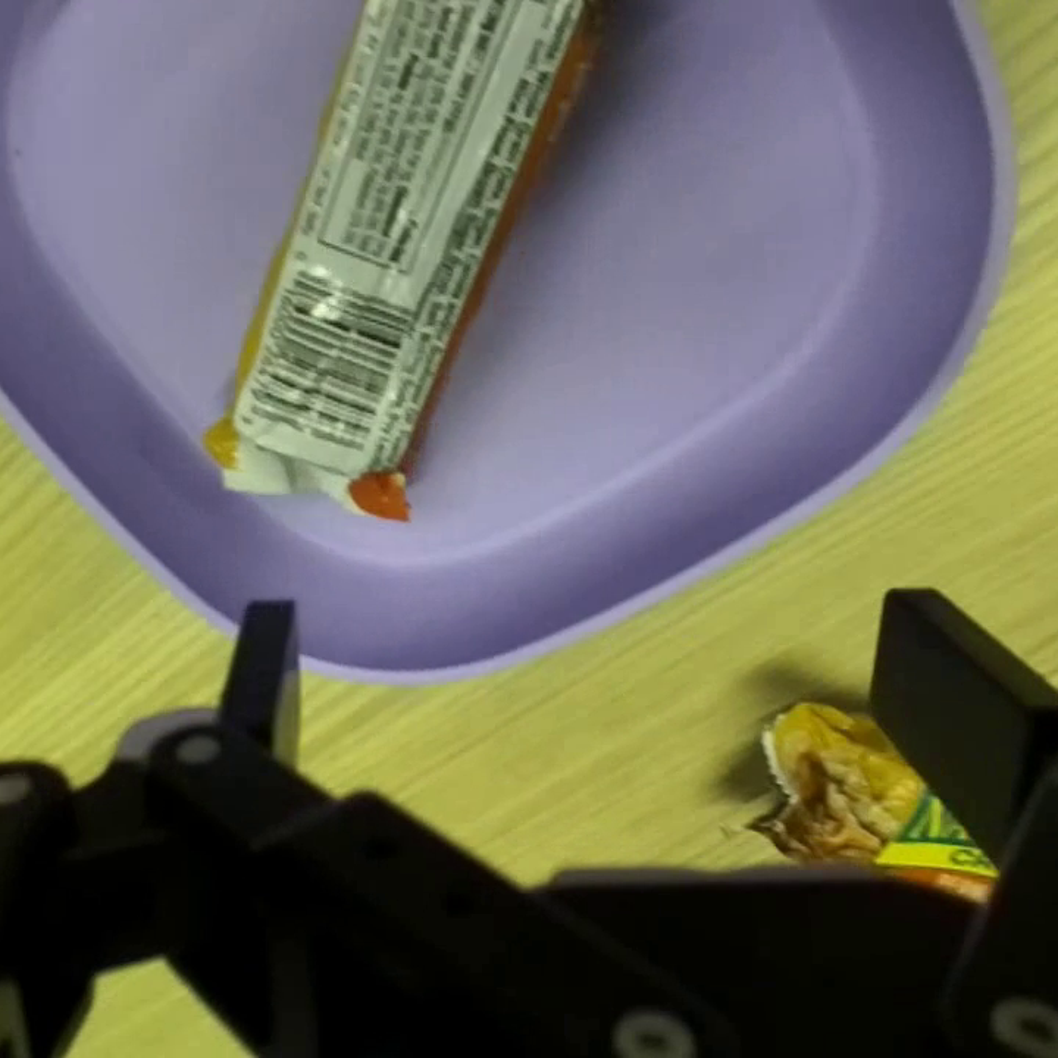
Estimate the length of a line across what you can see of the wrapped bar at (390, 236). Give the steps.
Physical size ≈ 3.7 cm
Edges: (297, 203), (486, 271)
Size in the image = √((486 − 297)² + (271 − 203)²) = 201 px
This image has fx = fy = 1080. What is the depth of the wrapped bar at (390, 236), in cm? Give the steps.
Distance = focal length × physical size / size in the image = 1080 × 3.7 / 201 = 19.9 cm
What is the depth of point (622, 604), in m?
0.23
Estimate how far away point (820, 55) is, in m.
0.20
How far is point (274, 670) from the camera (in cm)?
13.6
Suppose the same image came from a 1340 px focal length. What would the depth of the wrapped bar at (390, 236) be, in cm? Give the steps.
Distance = focal length × physical size / size in the image = 1340 × 3.7 / 201 = 24.7 cm
